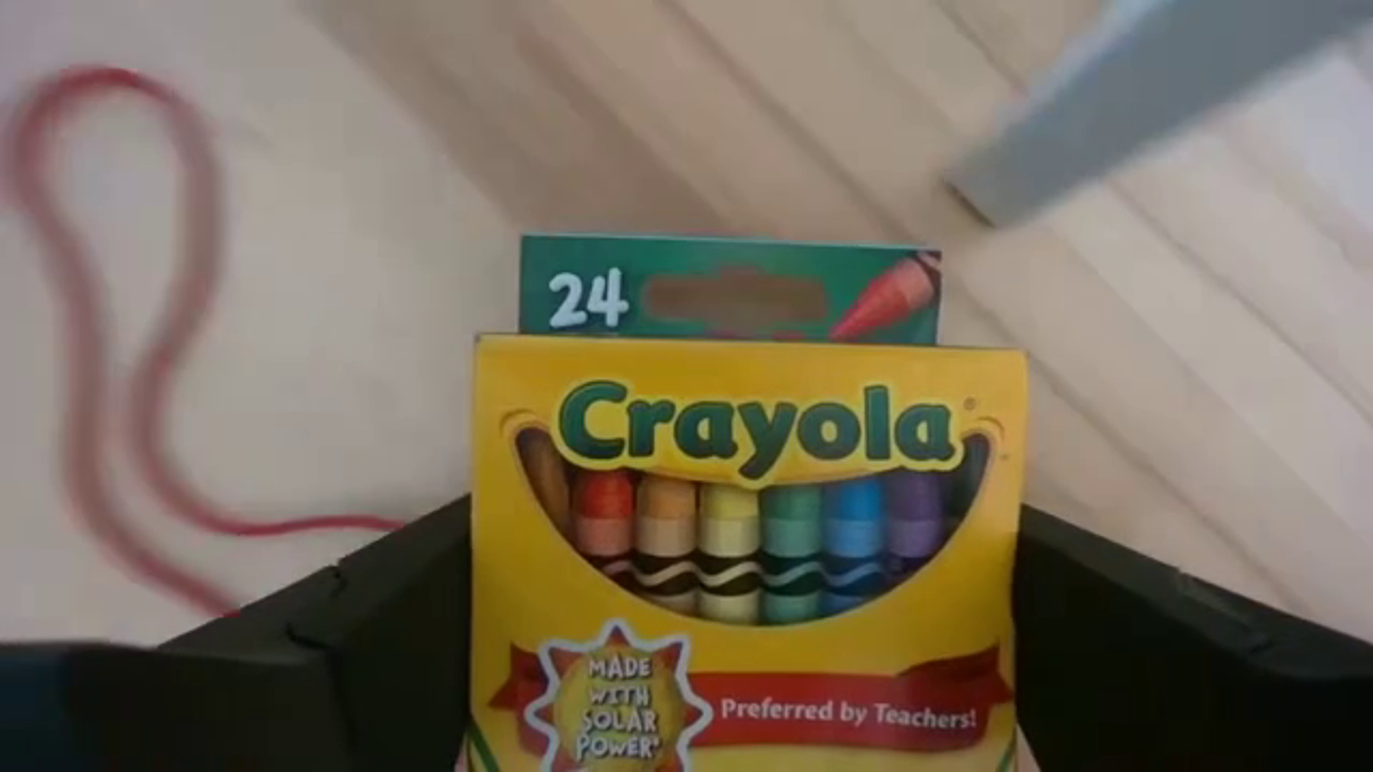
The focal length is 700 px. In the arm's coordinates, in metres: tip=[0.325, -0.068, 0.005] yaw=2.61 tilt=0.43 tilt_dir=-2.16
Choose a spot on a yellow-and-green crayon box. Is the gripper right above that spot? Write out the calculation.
Yellow-and-green crayon box: pixel (659, 447)
Going straight down, the gripper lands at: (747, 507)
Offset right in the image ≈ -0.014 m
Offset up in the image ≈ 0.010 m
Image right, in the arm's axes = (cos(yaw), sin(yaw)) = (cos(2.61), sin(2.61)) = (-0.862, 0.507)
Image up, in the arm's axes = (-sin(yaw), cos(yaw)) = (-0.507, -0.862)
Move = offset right × image right + offset up × image up = -0.014 × (-0.862, 0.507) + 0.010 × (-0.507, -0.862) = (0.007, -0.016) m
Goal = tip + move = (0.325, -0.068) + (0.007, -0.016) = (0.332, -0.084) m
Distance to move = √(0.007² + (-0.016)²) = 0.017 m
Lined up (within 0.02 m)? 0.017 < 0.02, so yes
